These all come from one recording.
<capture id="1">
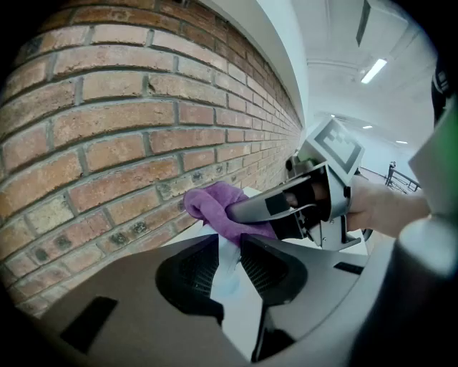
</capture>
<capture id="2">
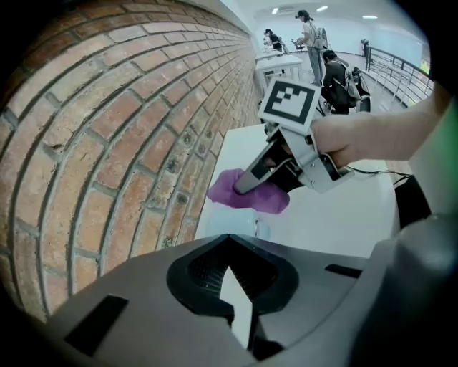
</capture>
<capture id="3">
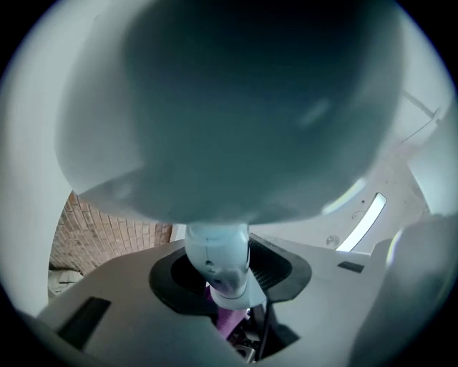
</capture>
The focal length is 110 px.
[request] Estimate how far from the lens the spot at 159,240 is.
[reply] About 0.925 m.
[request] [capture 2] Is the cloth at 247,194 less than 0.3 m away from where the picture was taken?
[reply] Yep.
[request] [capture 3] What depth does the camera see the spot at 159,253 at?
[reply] About 0.063 m.
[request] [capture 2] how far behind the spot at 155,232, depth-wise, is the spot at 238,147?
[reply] About 0.208 m.
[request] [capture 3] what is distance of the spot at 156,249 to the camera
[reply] About 0.067 m.
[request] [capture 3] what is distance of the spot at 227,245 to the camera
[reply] About 0.067 m.
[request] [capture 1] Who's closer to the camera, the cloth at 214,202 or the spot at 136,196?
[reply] The cloth at 214,202.
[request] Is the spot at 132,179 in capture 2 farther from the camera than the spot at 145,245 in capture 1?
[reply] Nope.
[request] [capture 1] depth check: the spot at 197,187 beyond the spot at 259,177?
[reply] Nope.
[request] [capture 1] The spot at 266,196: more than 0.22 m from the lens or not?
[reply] Nope.
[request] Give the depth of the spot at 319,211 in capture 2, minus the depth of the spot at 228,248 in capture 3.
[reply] 0.170 m.
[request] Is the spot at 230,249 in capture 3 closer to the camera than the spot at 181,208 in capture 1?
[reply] Yep.
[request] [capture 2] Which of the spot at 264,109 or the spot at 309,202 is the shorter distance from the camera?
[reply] The spot at 264,109.
